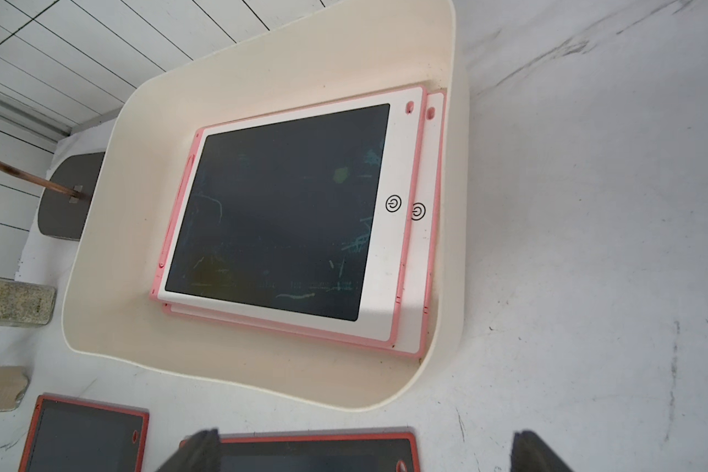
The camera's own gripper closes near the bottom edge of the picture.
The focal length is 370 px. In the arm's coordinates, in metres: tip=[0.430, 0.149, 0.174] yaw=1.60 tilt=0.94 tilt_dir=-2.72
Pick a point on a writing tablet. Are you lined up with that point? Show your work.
Writing tablet: pixel (285, 248)
Where the gripper would land if it went straight down: (481, 421)
Error right in the picture ≈ -0.147 m
Error up in the picture ≈ 0.120 m
Picture right, in the arm's axes = (cos(yaw), sin(yaw)) = (cos(1.60), sin(1.60)) = (-0.029, 1.000)
Picture up, in the arm's axes = (-sin(yaw), cos(yaw)) = (-1.000, -0.029)
Move = error right * picture right + error up * picture up = -0.147 * (-0.029, 1.000) + 0.120 * (-1.000, -0.029) = (-0.116, -0.150) m
Target = tip + move = (0.430, 0.149) + (-0.116, -0.150) = (0.314, -0.001) m
Length of the move = sqrt((-0.116)^2 + (-0.150)^2) = 0.190 m
Lined up (within 0.02 m)? 0.190 >= 0.02, so no
